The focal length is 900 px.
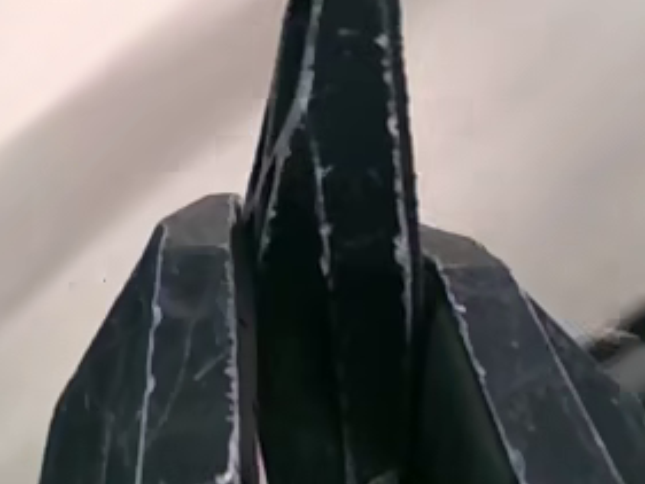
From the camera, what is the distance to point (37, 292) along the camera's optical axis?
335 millimetres

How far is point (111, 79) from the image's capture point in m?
0.379

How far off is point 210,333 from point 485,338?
2.1 cm

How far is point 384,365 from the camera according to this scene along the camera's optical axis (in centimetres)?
7.5

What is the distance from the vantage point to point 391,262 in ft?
0.242

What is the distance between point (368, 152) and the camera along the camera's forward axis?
7.4cm

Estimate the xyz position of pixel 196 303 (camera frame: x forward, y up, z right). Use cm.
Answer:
(7.0, -0.5, -1.0)

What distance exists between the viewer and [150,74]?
0.372m

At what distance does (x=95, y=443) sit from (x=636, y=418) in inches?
1.50

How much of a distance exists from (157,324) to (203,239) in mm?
12

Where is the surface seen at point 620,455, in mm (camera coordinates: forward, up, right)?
(65, -14, 20)

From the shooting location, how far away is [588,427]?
0.066 meters

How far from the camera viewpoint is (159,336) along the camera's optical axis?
0.067 meters

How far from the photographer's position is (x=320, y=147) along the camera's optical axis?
0.240 feet

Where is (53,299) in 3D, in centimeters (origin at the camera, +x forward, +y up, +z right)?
(33.0, -2.1, -9.9)

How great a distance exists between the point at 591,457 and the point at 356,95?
0.032 metres

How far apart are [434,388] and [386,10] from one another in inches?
1.23

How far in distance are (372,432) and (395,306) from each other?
11 mm
